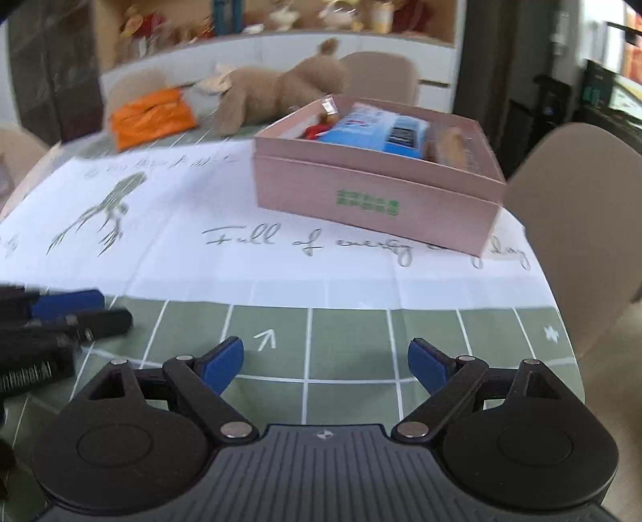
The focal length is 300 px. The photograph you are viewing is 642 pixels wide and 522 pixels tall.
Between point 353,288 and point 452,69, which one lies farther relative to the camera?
point 452,69

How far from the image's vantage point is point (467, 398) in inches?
2.58

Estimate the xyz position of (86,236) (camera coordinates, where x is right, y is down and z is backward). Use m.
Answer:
(-0.242, -0.035, -0.235)

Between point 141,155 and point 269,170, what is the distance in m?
0.299

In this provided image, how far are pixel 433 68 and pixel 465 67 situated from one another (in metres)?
2.054

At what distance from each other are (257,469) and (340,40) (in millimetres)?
1316

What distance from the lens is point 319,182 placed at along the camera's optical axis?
0.733ft

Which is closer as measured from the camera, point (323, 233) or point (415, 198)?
point (415, 198)

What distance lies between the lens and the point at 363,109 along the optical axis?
0.976 ft

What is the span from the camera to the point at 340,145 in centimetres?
20.0

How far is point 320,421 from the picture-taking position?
0.131 metres

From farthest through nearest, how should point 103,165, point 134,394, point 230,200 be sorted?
point 103,165, point 230,200, point 134,394

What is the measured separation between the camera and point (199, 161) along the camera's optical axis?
0.342 m

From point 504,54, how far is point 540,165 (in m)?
2.527

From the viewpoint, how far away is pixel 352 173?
0.209 meters

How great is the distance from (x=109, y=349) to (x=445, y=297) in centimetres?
22.3

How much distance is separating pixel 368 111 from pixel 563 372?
0.304m

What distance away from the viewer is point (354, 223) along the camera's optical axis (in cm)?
23.7

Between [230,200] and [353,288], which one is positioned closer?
[353,288]

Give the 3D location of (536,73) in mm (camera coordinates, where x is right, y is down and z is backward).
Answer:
(2025, -1870, -1824)

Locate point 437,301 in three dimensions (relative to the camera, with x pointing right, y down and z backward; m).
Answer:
(0.075, 0.020, -0.185)

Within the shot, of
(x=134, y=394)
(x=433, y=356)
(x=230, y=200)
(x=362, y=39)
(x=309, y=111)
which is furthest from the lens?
(x=362, y=39)

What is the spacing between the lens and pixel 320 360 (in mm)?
156
